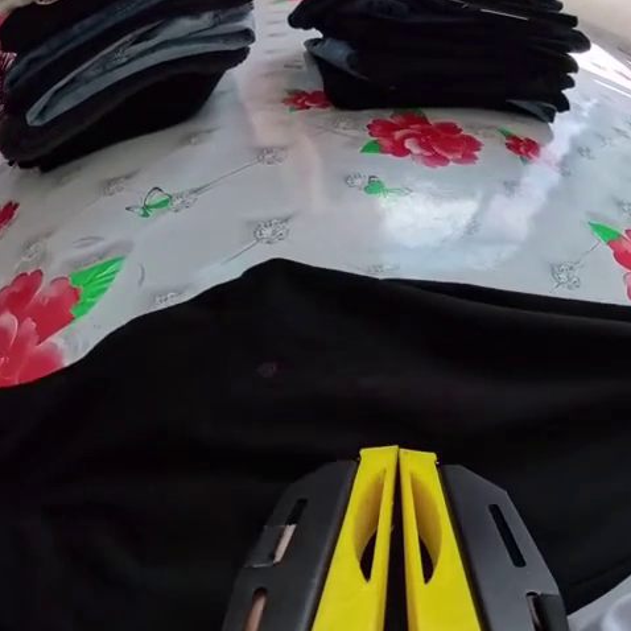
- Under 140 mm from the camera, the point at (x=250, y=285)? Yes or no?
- no
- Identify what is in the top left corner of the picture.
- It is a stack of folded dark garments, with some blue-grey fabric among them.
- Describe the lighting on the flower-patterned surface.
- Bright light reflects off the glossy surface, leaving pale glare, especially toward the right.
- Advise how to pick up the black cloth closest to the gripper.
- Pinch a fold or edge and lift gently.
